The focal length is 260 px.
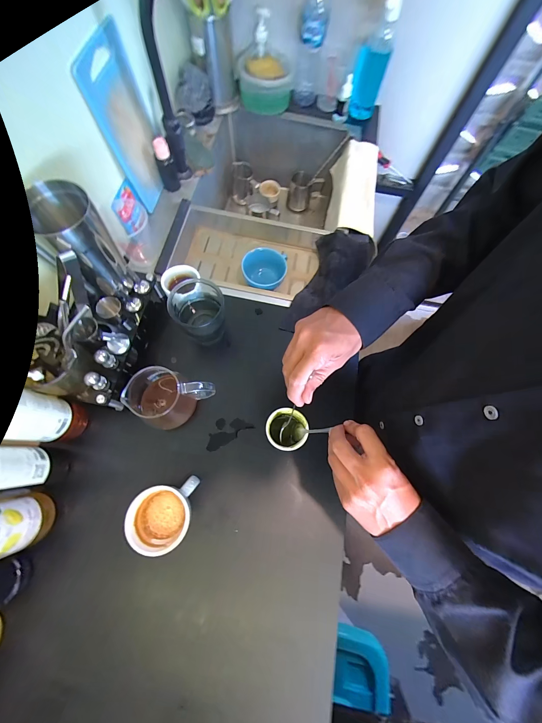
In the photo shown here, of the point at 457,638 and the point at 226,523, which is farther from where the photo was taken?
the point at 226,523

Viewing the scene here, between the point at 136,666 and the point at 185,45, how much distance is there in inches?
45.71

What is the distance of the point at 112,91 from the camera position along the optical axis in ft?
1.44

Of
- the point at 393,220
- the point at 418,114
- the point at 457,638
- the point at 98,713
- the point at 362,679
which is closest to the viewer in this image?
the point at 457,638

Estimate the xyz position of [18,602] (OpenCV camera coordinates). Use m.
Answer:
(-0.365, 0.349, 0.379)

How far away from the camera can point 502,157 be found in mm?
1510

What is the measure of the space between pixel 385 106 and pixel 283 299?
2.389 ft

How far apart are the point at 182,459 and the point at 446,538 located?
14.64 inches

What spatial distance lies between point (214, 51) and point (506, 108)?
1828 millimetres

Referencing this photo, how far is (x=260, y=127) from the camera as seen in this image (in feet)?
2.37

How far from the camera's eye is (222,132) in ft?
2.40

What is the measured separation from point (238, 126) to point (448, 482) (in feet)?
3.08

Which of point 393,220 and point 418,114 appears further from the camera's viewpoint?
point 393,220

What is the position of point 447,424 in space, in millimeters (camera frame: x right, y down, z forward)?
(183, 67, 275)

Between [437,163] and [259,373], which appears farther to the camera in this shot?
[437,163]

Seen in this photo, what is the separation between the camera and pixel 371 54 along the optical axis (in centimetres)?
61.0

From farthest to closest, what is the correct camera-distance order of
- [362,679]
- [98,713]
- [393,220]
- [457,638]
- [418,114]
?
[393,220] > [418,114] > [362,679] > [98,713] > [457,638]

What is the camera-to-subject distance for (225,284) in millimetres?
550

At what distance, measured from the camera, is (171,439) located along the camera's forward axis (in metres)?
0.45

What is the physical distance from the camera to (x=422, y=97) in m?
0.85

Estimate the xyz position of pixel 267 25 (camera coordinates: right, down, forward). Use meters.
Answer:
(-0.008, -0.752, 0.595)

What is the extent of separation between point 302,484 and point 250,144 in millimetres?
918

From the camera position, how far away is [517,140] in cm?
141.8
